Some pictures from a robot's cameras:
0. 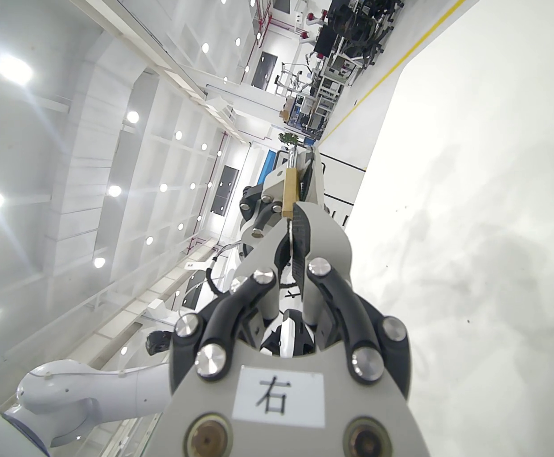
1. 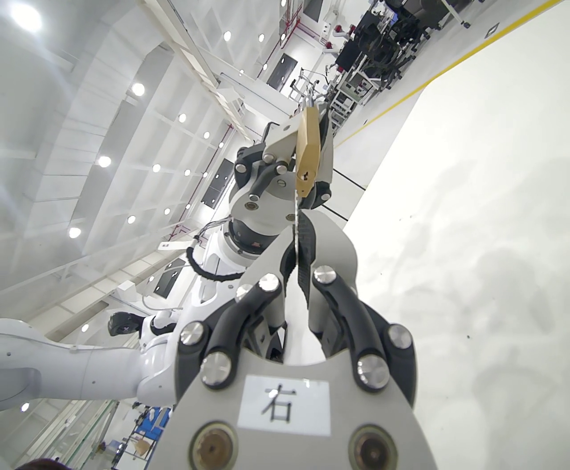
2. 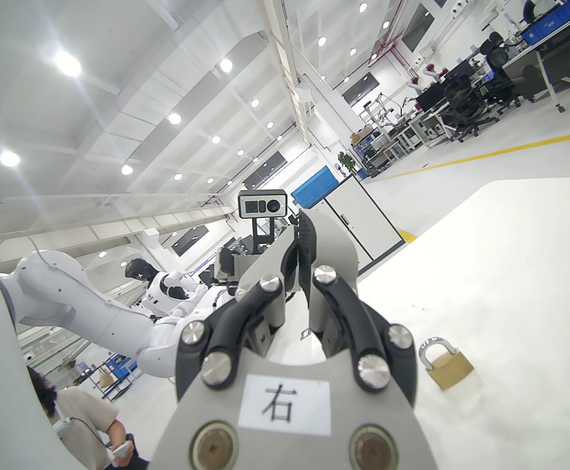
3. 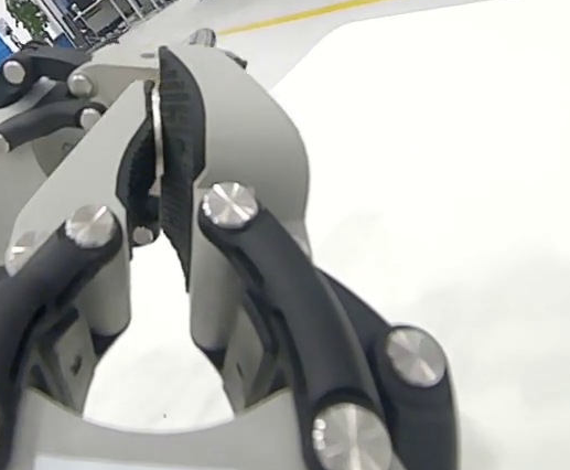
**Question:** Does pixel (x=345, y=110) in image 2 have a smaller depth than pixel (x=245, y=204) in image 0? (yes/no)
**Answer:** No

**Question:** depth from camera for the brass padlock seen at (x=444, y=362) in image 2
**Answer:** 22.3 cm

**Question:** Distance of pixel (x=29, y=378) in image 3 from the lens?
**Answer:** 7.0 cm

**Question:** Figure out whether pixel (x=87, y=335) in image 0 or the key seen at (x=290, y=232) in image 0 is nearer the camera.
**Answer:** The key seen at (x=290, y=232) in image 0

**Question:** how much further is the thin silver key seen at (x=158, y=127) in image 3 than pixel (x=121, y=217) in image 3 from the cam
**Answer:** 2.4 cm

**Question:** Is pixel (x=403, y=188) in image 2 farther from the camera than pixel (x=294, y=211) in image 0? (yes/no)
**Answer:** Yes

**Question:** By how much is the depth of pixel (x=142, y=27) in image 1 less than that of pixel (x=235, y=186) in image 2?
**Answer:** 368.8 cm

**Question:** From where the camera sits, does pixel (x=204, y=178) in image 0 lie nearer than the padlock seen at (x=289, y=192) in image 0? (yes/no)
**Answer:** No

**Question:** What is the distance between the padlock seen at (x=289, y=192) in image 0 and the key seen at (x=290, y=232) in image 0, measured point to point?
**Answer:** 3.3 cm

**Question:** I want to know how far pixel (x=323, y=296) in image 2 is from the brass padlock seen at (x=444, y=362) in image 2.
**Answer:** 24.4 cm

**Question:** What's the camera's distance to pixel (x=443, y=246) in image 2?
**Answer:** 44.9 cm

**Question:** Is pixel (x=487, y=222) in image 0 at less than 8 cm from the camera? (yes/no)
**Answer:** No

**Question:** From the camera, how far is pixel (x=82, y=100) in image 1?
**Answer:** 276.6 cm

